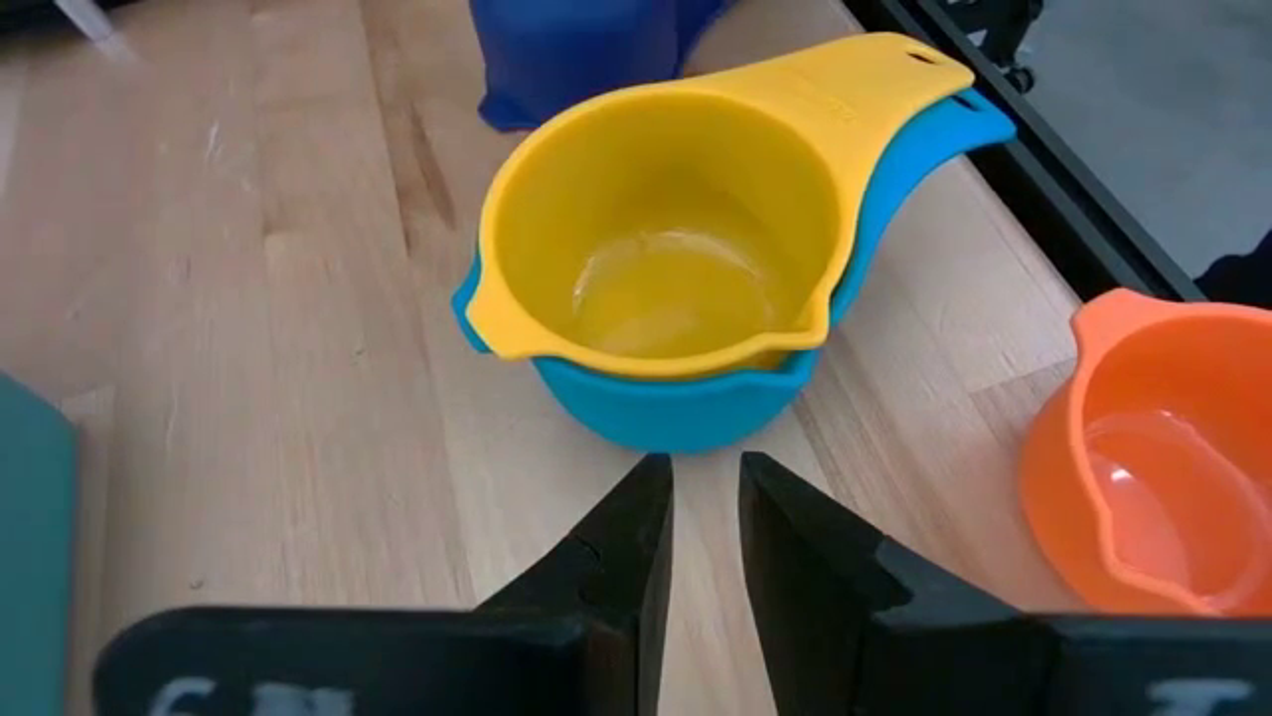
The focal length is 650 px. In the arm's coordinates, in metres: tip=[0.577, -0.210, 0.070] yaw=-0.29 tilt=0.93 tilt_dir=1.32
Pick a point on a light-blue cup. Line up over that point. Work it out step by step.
Light-blue cup: pixel (676, 400)
Spot straight below the gripper: (698, 570)
Error right in the picture ≈ -0.003 m
Error up in the picture ≈ 0.020 m
Picture right, in the arm's axes = (cos(yaw), sin(yaw)) = (cos(-0.29), sin(-0.29)) = (0.958, -0.286)
Picture up, in the arm's axes = (-sin(yaw), cos(yaw)) = (0.286, 0.958)
Move = error right * picture right + error up * picture up = -0.003 * (0.958, -0.286) + 0.020 * (0.286, 0.958) = (0.003, 0.020) m
Goal = tip + move = (0.577, -0.210) + (0.003, 0.020) = (0.580, -0.190) m
Distance to move = sqrt(0.003^2 + 0.020^2) = 0.02022 m
Lined up before the move (within 0.02 m)? 0.02022 >= 0.02, so no
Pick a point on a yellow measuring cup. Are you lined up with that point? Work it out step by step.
Yellow measuring cup: pixel (656, 221)
Spot straight below the gripper: (698, 570)
Error right in the picture ≈ -0.007 m
Error up in the picture ≈ 0.091 m
Picture right, in the arm's axes = (cos(yaw), sin(yaw)) = (cos(-0.29), sin(-0.29)) = (0.958, -0.286)
Picture up, in the arm's axes = (-sin(yaw), cos(yaw)) = (0.286, 0.958)
Move = error right * picture right + error up * picture up = -0.007 * (0.958, -0.286) + 0.091 * (0.286, 0.958) = (0.019, 0.089) m
Goal = tip + move = (0.577, -0.210) + (0.019, 0.089) = (0.596, -0.121) m
Distance to move = sqrt(0.019^2 + 0.089^2) = 0.091 m
Lined up (within 0.02 m)? 0.091 >= 0.02, so no
